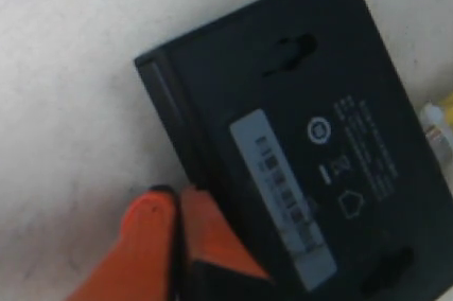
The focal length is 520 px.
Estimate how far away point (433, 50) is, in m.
0.155
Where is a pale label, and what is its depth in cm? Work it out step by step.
Pixel: (282, 188)
Edge pixels: (245, 116), (323, 281)
Apparent size = √((323 - 245)² + (281 - 116)²) = 183 px
True size ≈ 3.9 cm
Distance from the camera = focal length × true size / apparent size = 520 × 3.9 / 183 = 11.1 cm
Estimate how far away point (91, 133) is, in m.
0.120
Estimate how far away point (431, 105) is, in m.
0.150
